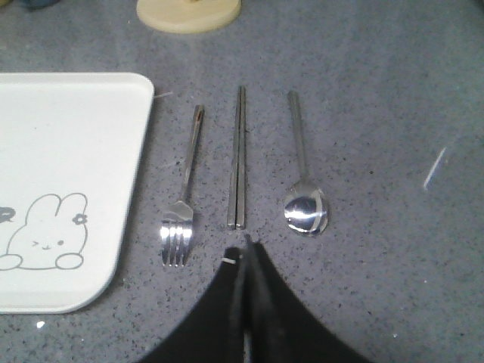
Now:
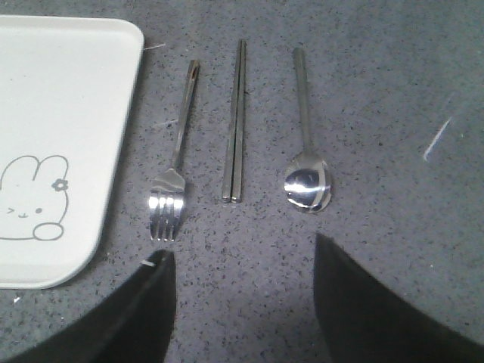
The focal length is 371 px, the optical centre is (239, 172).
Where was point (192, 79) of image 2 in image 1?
[197, 121]
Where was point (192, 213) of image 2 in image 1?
[200, 240]
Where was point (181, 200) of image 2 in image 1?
[189, 229]
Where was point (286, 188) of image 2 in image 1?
[286, 215]
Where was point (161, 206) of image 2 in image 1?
[172, 235]
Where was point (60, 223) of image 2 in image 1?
[80, 253]
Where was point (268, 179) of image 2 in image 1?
[269, 207]
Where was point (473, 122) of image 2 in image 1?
[457, 150]
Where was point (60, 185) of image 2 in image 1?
[80, 219]
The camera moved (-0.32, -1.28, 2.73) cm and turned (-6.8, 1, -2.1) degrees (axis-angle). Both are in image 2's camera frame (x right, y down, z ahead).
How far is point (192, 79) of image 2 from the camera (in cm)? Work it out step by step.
Match in image 1: (197, 121)
Lens distortion: small
Without the rotation = (197, 121) rotated by (6.8, -1, 2.1) degrees = (192, 73)
Shift in y = 73 − 79 = -6 px, too small to triangulate
Estimated depth ≈ 34.4 cm
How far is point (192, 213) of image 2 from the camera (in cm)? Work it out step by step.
Match in image 1: (200, 240)
Lens distortion: small
Without the rotation = (200, 240) rotated by (6.8, -1, 2.1) degrees = (192, 194)
Shift in y = 194 − 213 = -19 px
Pixels from centre = 194 − 172 = 22 px
Depth = (focal length × move down − pixels from centre × move ahead) ÷ shift = (371 × (-1.28) − 22 × 2.73) ÷ (-19) = (-474.88 − 60.06) ÷ (-19) = -534.94 ÷ (-19) = 28.2 cm
